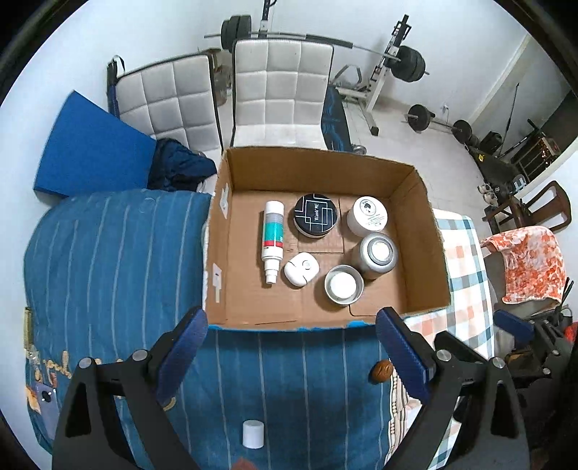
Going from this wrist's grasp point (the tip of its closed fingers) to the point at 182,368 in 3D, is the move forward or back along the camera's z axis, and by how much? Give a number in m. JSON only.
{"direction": "back", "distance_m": 0.054}

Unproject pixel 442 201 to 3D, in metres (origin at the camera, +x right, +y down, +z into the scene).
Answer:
(1.230, -0.351, 1.463)

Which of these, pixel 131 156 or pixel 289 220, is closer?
pixel 289 220

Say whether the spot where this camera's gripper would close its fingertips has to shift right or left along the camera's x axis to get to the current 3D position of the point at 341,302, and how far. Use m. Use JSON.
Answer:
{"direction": "right", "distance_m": 0.079}

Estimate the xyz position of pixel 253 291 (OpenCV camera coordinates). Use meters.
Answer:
(-0.058, 0.073, 0.340)

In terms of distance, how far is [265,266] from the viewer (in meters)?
0.335

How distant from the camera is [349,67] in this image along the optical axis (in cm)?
143.2

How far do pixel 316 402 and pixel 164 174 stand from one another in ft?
2.622

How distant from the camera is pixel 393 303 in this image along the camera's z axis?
359mm

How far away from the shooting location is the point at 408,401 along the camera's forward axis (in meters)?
0.294

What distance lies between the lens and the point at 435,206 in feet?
4.683

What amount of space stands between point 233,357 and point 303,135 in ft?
3.020

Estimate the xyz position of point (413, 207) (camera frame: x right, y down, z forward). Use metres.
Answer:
(0.226, -0.070, 0.358)

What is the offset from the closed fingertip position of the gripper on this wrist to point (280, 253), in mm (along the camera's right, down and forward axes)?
(-15, -22, 210)

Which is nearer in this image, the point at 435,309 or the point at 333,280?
the point at 435,309

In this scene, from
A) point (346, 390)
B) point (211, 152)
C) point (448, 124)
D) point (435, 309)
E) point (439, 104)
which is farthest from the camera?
point (448, 124)

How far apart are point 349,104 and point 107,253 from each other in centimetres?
217.8

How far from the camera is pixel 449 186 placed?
156.0 cm

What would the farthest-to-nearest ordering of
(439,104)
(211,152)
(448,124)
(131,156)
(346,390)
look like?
(448,124) → (439,104) → (211,152) → (131,156) → (346,390)

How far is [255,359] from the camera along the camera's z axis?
0.304 m

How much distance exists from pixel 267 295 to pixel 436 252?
28.2cm

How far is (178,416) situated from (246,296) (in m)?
0.248

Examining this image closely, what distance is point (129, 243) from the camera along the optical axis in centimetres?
32.8

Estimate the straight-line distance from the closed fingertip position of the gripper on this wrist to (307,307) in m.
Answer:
0.222

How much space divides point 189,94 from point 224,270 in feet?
2.217

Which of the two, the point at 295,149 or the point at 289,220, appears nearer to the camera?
the point at 295,149

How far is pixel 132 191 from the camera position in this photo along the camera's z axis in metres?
0.368
